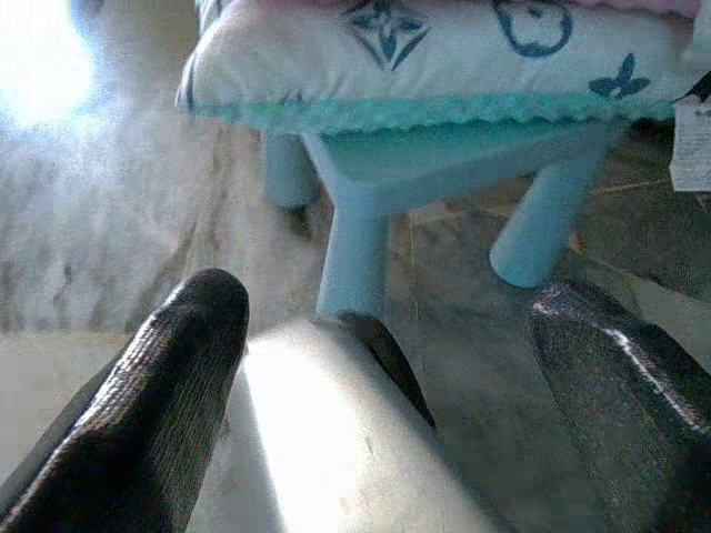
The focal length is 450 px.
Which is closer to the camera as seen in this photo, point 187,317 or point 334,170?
point 187,317

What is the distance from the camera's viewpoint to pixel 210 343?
2.96 inches

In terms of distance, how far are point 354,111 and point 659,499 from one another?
0.808ft

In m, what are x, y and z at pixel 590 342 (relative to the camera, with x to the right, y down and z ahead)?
(0.040, 0.013, 0.079)

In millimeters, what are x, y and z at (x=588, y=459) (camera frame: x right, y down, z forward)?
(41, 35, 81)

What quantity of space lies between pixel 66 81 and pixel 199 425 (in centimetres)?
97.8

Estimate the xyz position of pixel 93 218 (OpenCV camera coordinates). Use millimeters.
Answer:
(-398, -71, 667)

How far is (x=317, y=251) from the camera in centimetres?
63.2

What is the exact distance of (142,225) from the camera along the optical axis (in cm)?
66.0

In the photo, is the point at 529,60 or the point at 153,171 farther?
the point at 153,171

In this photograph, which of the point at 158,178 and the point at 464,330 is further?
the point at 158,178

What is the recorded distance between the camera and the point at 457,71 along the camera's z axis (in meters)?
0.262

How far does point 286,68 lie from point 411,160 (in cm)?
10.2

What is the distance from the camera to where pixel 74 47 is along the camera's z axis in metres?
0.872

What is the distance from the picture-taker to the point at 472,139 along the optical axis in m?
0.306

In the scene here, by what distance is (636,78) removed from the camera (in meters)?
0.284

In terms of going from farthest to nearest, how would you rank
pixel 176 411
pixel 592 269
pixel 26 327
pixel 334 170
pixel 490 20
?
pixel 592 269 → pixel 26 327 → pixel 334 170 → pixel 490 20 → pixel 176 411

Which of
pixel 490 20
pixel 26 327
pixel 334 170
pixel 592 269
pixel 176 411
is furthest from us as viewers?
pixel 592 269

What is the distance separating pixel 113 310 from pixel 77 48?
0.606 m

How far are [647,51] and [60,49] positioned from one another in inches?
39.56

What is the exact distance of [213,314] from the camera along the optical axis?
0.080m

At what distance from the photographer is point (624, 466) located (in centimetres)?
7.0

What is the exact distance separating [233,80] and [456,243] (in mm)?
467
